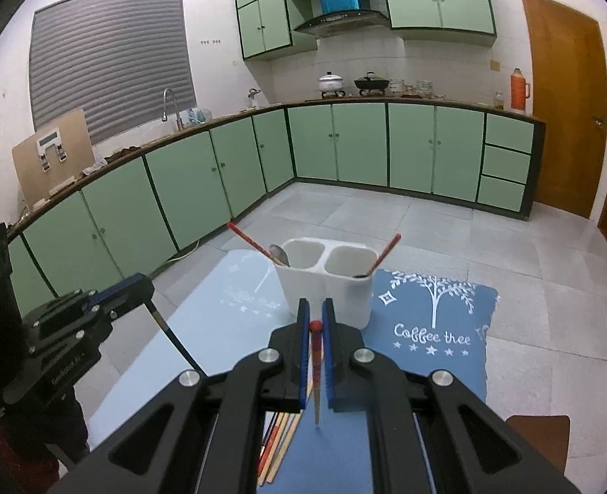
### Find the depth of the surface at <494, 301>. Use m.
0.4

### Quick one: depth of the surface at <394, 76>, in m?
1.8

### Camera-to-surface at <484, 245> range, in m?
1.2

### Please compare the surface at <267, 370> and the surface at <141, 403> and say which is nearer to the camera.
surface at <267, 370>

### Say the depth of the surface at <280, 235>. Use m.
1.7

### How far back from the lens is the surface at <220, 42>, in m?
1.8

